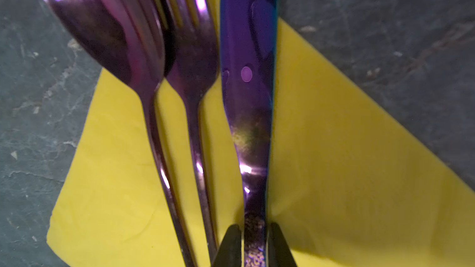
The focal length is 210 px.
Up or down in my own frame, to aim at the dark purple spoon @ 96,14?
up
How far forward until the jaws are level with the dark purple spoon @ 96,14? A rough figure will do.
approximately 1 cm
You're trying to reach the dark purple spoon @ 96,14. Move left or right?
left
